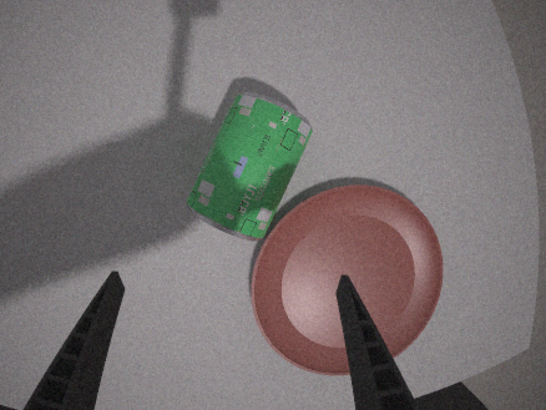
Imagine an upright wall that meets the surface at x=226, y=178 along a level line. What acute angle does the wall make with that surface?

about 74°

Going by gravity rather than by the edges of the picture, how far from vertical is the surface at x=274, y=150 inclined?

about 67°

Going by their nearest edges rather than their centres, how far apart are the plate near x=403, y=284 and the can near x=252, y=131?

about 10 millimetres

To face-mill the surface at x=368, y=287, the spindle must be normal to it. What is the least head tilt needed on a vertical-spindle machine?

about 0°

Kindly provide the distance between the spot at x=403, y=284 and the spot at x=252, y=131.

about 229 millimetres

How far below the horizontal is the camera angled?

about 86°

